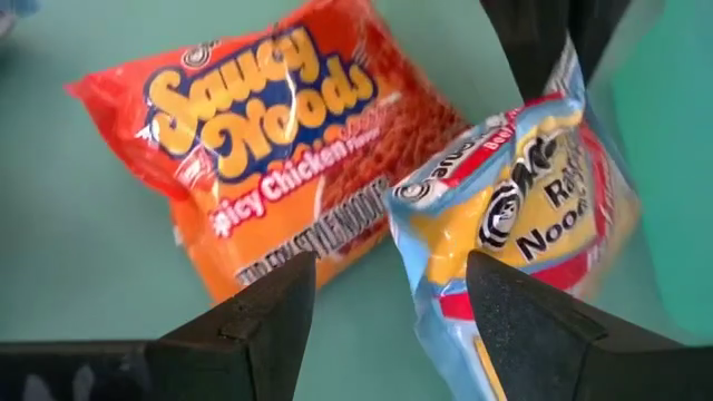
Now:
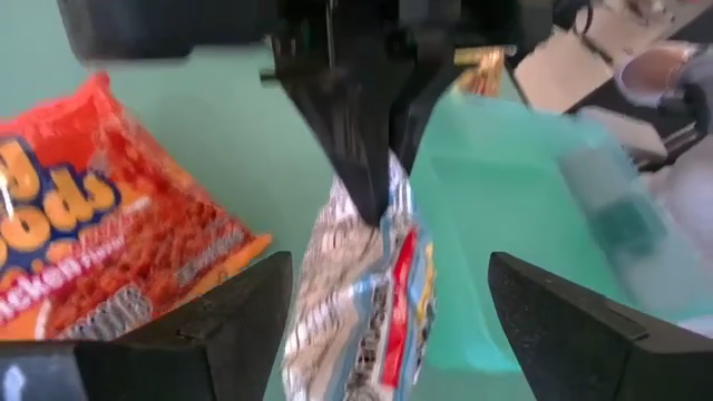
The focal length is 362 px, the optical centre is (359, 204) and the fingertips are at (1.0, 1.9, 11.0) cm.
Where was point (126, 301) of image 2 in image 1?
[377, 190]
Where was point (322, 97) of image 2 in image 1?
out of view
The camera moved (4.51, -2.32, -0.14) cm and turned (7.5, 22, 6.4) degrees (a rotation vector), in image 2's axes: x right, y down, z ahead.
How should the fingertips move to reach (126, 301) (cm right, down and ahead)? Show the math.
Match in image 1: (377, 190)
Lens distortion: small
With the camera's turn undone = (377, 190) rotated by (-7.5, -22, -6.4) degrees = (234, 245)
Disparity in x = 234 - 126 = 108 px
Pixels from centre = 234 - 359 = -125 px
Depth = (focal length × move right - pixels from centre × move ahead) / disparity = (362 × 4.51 - (-125) × (-0.14)) / 108 = (1632.62 - 17.5) / 108 = 1615.12 / 108 = 15.0 cm
Right of the camera = (x - centre x) × depth / focal length = (126 - 359) × 15.0 / 362 = -9.7 cm
Down from the camera = (y - centre y) × depth / focal length = (301 - 204) × 15.0 / 362 = 4.0 cm
From the fingertips = (right, down, depth) - fingertips = (-9.7, 4.0, 15.0) - (1.0, 1.9, 11.0) = (-10.7, 2.1, 4.0) cm
Would the fingertips close on that exact spot? no
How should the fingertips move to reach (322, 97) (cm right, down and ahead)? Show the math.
Match in image 1: out of view, so can't triangulate
Estimated depth ≈ 14.4 cm
Right of the camera = (x - centre x) × depth / focal length = (322 - 359) × 14.4 / 362 = -1.5 cm
Down from the camera = (y - centre y) × depth / focal length = (97 - 204) × 14.4 / 362 = -4.3 cm
From the fingertips = (right, down, depth) - fingertips = (-1.5, -4.3, 14.4) - (1.0, 1.9, 11.0) = (-2.5, -6.2, 3.4) cm
Would the fingertips close on that exact spot? no
